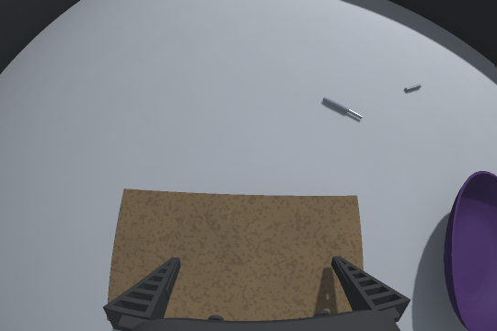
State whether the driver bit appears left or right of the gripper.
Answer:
right
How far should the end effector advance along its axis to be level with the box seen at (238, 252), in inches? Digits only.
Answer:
0.5
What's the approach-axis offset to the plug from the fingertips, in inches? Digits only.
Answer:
5.4
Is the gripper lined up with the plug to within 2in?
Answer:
No
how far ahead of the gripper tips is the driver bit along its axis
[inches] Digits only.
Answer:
6.5
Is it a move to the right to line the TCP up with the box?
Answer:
No
